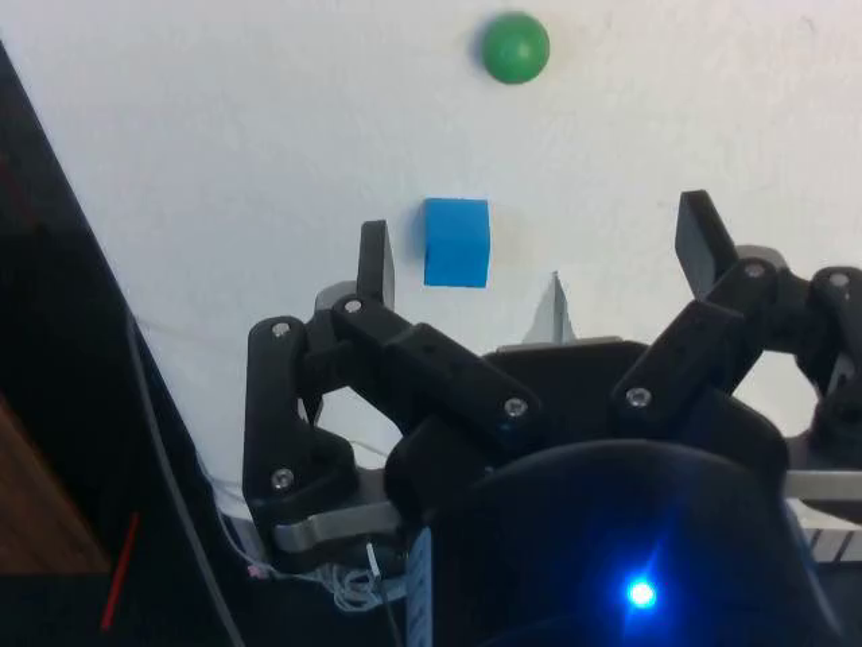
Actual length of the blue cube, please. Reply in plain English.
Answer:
The maximum extent of the blue cube is roughly 6.7 cm.
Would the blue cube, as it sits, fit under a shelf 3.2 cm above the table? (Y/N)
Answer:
N
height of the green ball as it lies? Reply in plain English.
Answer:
The green ball rises 3.9 cm from the table.
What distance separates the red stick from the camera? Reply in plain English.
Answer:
Measured from the camera, the red stick is 112.1 cm away.
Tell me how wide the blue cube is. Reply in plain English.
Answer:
The true width of the blue cube is 4.7 cm.
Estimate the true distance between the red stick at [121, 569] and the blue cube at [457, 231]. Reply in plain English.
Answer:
The estimated distance from the blue cube at [457, 231] to the red stick at [121, 569] is 78.1 cm.
